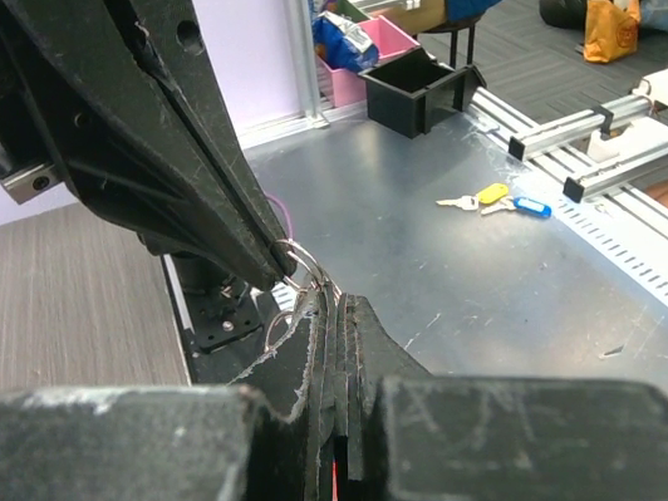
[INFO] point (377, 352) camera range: 94 mm
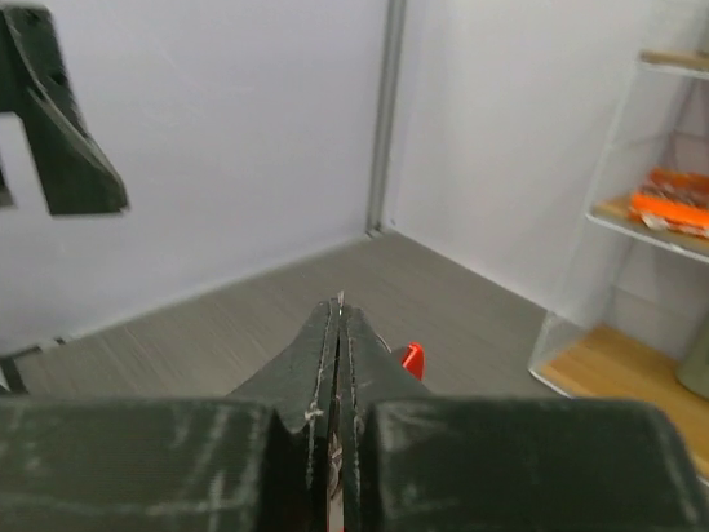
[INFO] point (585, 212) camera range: 562 mm
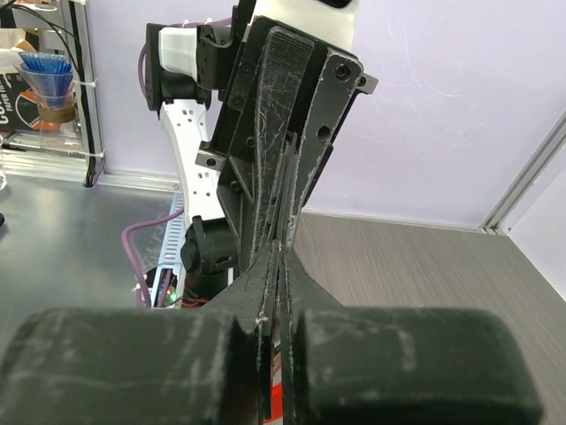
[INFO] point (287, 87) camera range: 171 mm
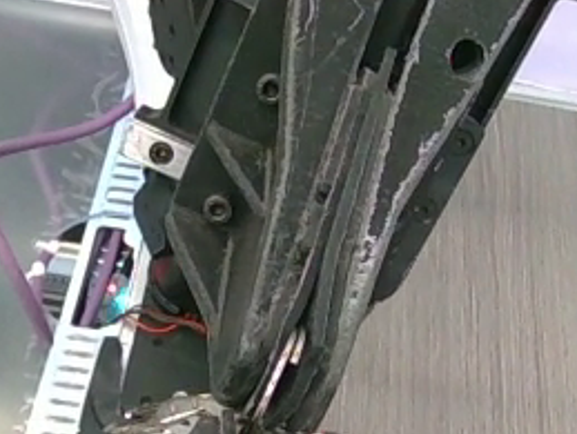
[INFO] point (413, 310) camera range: 568 mm
